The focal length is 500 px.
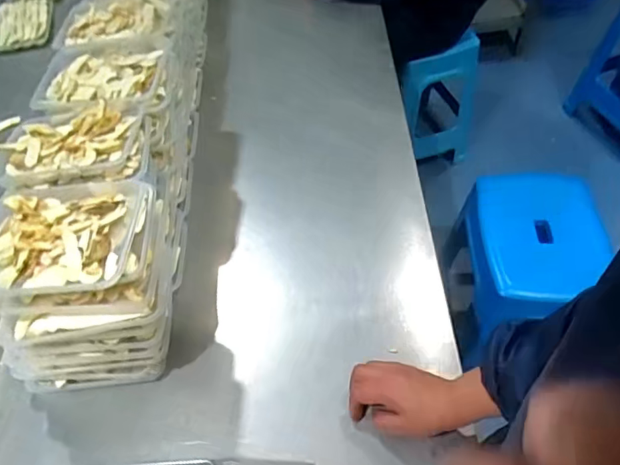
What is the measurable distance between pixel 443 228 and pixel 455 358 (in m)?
0.991

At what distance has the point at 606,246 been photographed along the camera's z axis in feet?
4.008

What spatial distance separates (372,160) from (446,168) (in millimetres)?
865

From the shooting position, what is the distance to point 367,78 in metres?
0.980

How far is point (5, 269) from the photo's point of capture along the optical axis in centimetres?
51.6

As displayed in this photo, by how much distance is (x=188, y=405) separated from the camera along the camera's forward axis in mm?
654

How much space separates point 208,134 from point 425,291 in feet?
1.516

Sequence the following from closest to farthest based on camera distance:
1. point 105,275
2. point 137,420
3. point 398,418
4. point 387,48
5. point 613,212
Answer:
point 105,275
point 398,418
point 137,420
point 387,48
point 613,212

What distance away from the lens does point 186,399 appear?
25.98 inches

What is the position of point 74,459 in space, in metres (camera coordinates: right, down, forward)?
(-0.285, 0.275, 0.606)

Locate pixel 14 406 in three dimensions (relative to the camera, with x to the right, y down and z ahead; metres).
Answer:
(-0.386, 0.228, 0.657)

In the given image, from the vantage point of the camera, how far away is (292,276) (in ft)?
2.436

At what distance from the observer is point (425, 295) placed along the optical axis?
2.325 feet

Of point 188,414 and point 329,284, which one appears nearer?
point 188,414

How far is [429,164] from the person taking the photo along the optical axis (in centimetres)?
168.1

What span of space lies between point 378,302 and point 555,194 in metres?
0.691

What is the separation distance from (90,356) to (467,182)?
132.0 centimetres

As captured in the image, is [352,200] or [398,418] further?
[352,200]

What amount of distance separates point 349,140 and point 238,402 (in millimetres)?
506

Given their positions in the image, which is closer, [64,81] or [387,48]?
[64,81]

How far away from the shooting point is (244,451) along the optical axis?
0.604m

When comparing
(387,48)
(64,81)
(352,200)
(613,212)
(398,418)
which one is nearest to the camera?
(398,418)

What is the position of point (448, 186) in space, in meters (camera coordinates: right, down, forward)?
(0.451, -0.150, 1.623)
